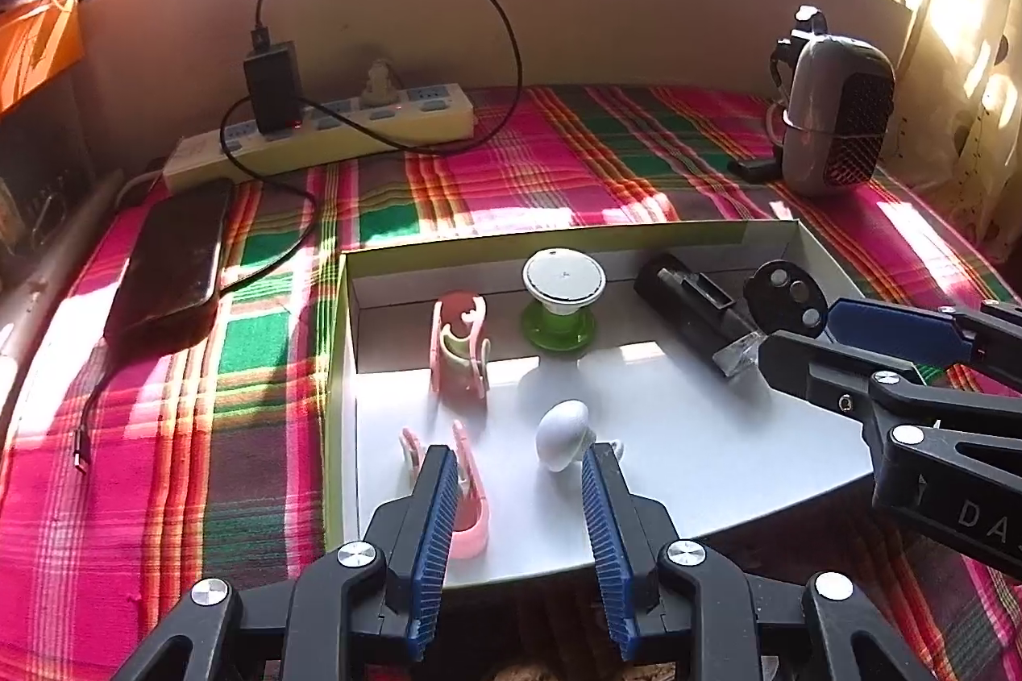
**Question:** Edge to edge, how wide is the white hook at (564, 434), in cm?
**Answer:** About 2.0cm.

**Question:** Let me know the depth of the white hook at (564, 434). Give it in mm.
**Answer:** About 163mm.

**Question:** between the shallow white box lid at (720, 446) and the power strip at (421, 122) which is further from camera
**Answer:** The power strip.

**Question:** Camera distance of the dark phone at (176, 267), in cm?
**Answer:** About 23.8cm.

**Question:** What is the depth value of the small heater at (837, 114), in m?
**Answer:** About 0.275m.

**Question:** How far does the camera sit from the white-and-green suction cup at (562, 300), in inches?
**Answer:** About 7.7in.

